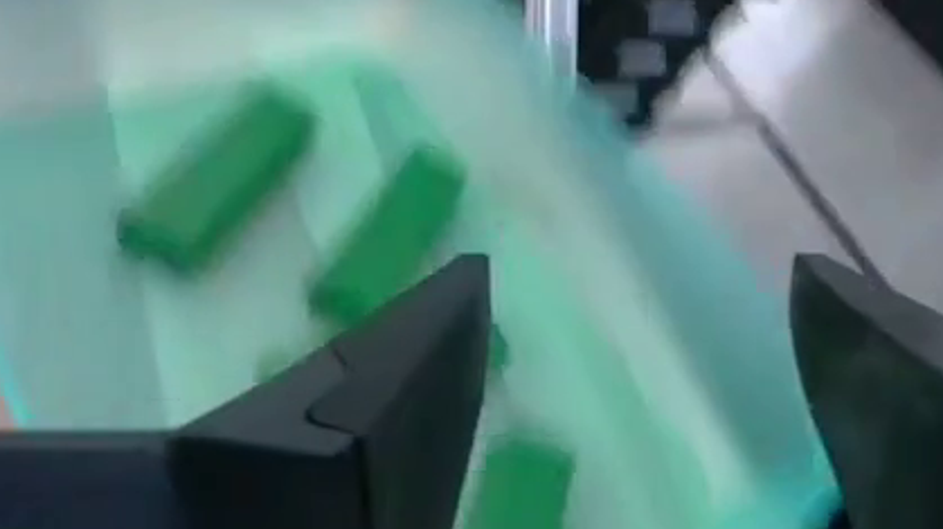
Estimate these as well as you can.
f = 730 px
In the real world, how long is the green block located at (203, 199)? Reply in plain English.
Answer: It's 75 mm long.
How far into the scene is the green block located at (203, 199), counting from the camera? Reply in plain English.
Answer: The green block located at (203, 199) sits about 232 mm away.
How wide does the green block located at (203, 199) measure? Reply in plain English.
Answer: About 30 mm across.
